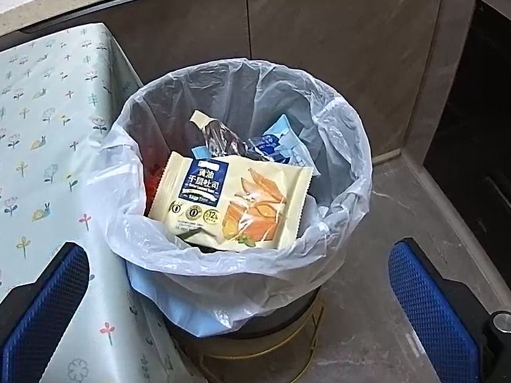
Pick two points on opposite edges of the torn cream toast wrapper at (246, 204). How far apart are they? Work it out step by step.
True span ~ 13.9 cm
Edges: (157, 190), (301, 214)
Span in pixels = sqrt((301 - 157)**2 + (214 - 190)**2) = 146 px
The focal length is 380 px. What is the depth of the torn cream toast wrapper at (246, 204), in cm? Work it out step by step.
Depth = focal length * true span / span in pixels = 380 * 13.9 / 146 = 36.2 cm
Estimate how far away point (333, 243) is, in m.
0.284
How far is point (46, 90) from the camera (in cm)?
43.0
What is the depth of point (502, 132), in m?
0.735
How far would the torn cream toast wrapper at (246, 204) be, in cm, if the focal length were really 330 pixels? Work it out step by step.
Depth = focal length * true span / span in pixels = 330 * 13.9 / 146 = 31.4 cm
